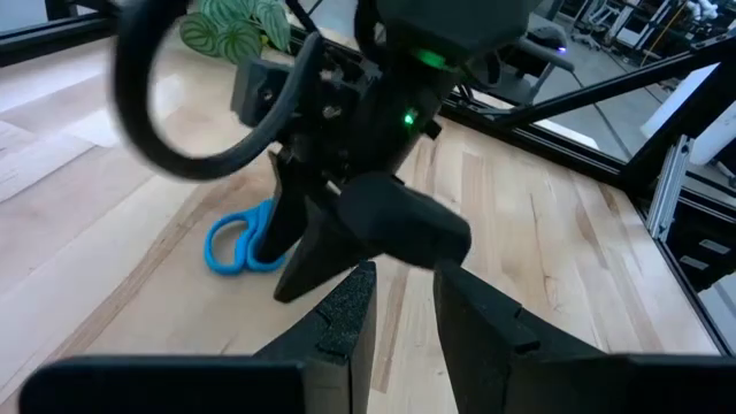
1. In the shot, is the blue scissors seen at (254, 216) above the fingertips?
Yes.
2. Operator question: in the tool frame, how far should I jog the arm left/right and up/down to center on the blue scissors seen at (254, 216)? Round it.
Left by 10 cm, down by 5 cm.
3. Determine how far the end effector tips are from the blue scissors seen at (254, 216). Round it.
Approximately 20 cm.
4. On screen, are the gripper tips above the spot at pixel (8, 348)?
Yes.
